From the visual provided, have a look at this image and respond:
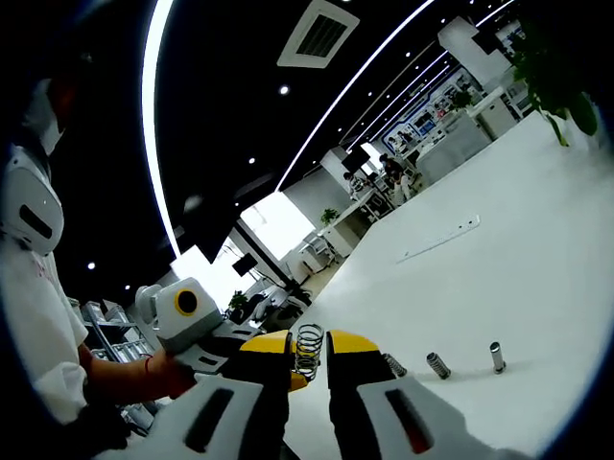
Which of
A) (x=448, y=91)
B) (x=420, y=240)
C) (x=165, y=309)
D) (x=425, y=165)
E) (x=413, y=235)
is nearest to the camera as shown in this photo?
(x=165, y=309)

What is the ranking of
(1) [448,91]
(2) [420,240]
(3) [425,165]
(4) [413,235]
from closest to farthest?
1. (2) [420,240]
2. (4) [413,235]
3. (3) [425,165]
4. (1) [448,91]

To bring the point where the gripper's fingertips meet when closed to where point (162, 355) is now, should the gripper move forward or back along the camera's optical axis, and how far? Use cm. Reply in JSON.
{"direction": "forward", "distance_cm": 2.9}

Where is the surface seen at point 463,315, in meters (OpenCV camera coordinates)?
(0.239, 0.122, 0.231)

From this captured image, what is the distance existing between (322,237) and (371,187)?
1560 mm

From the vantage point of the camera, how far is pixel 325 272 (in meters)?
4.512

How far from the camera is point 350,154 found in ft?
11.924

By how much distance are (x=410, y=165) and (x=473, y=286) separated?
214.66 inches

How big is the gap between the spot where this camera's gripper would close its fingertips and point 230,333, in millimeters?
109

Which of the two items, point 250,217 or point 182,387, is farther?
point 250,217

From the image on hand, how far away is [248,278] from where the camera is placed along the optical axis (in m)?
4.542

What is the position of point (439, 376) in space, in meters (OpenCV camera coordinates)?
(0.169, 0.181, 0.177)

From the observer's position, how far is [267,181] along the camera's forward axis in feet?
16.836

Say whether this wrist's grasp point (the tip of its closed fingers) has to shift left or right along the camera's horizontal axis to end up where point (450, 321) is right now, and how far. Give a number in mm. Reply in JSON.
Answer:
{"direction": "right", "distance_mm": 219}

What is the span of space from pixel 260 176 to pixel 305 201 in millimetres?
1472

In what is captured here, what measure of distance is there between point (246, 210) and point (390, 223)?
480.1 cm

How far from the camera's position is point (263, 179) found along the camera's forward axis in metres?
4.808

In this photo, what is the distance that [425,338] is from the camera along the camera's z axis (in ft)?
0.861

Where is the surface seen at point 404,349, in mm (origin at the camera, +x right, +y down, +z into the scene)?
(160, 191, 281)

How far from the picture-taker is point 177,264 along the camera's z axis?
393.7 cm

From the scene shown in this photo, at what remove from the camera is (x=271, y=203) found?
5.514 m

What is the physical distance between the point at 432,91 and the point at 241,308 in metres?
6.918

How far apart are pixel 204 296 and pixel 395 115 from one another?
6.331 m

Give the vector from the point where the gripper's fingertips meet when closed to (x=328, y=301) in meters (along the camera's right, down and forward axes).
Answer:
(0.066, 0.188, 0.636)

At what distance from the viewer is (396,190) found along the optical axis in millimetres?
4086

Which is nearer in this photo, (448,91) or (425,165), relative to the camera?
(425,165)

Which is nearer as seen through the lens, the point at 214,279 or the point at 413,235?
the point at 413,235
